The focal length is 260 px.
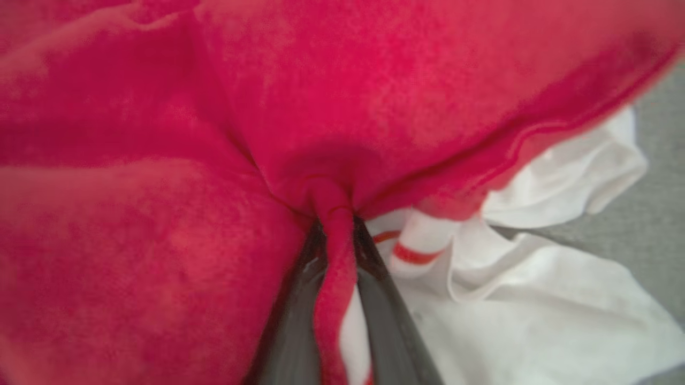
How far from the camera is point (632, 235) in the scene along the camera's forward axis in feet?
0.321
